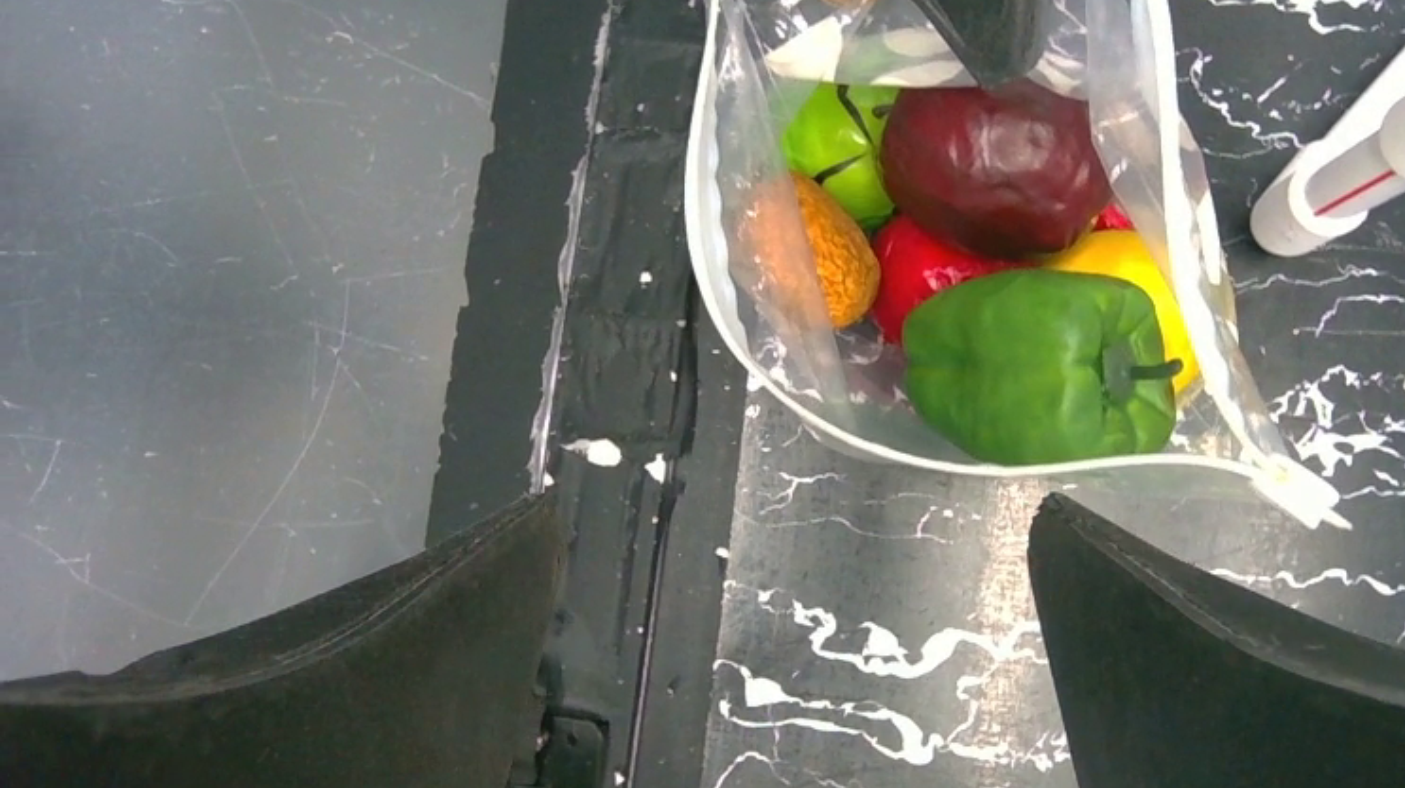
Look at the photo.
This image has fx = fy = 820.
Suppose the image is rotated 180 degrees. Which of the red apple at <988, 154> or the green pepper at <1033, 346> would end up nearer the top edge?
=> the green pepper
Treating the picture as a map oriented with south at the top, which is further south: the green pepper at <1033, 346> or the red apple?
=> the red apple
